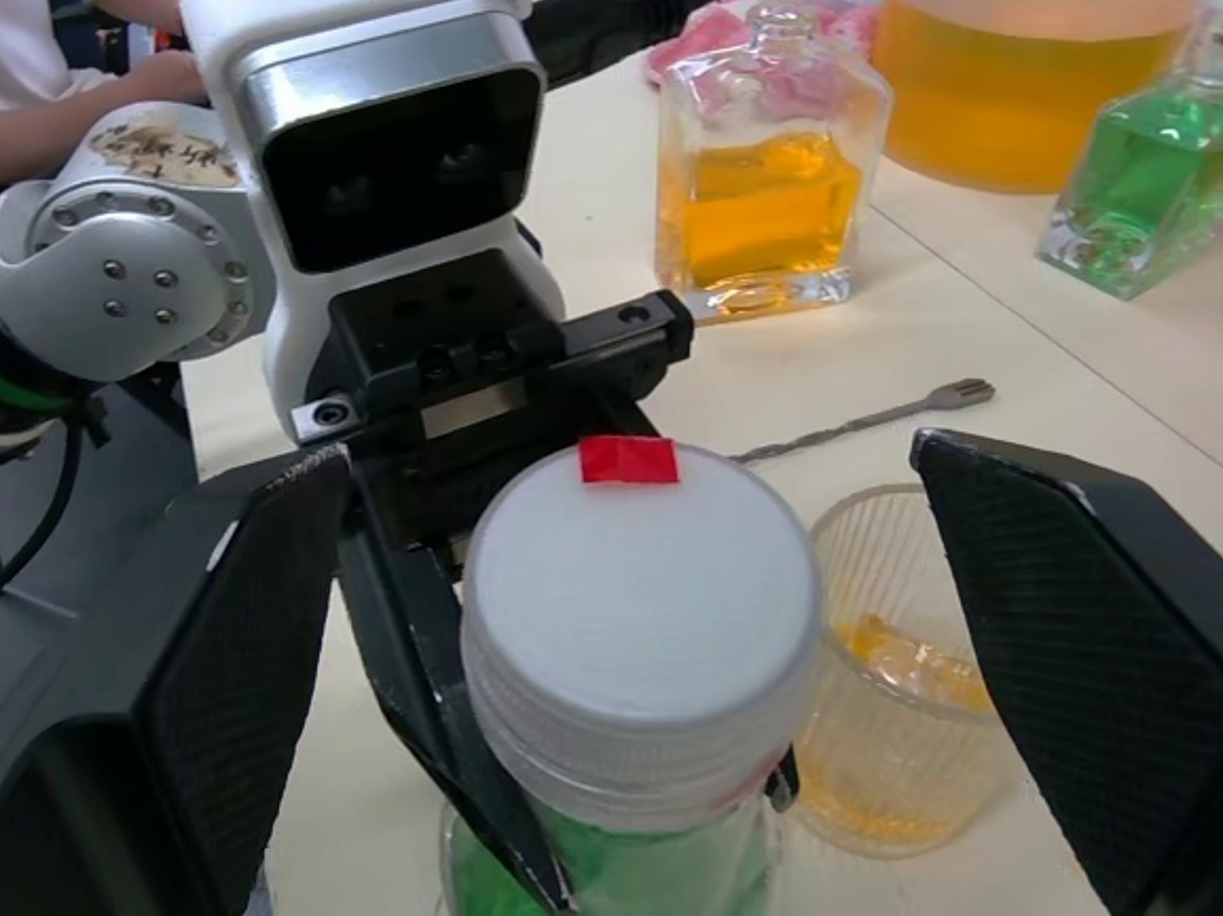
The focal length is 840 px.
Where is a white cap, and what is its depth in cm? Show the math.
Pixel: (642, 625)
Endpoints: (462, 638), (815, 638)
Span in the image = 815 - 462 = 353 px
Real span ≈ 3.8 cm
Depth = focal length × real span / span in the image = 840 × 3.8 / 353 = 9.0 cm
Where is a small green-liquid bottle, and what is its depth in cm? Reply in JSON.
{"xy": [1143, 206], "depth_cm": 40.8}
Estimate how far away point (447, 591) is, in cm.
13.0
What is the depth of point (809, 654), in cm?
8.8
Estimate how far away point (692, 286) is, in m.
0.415
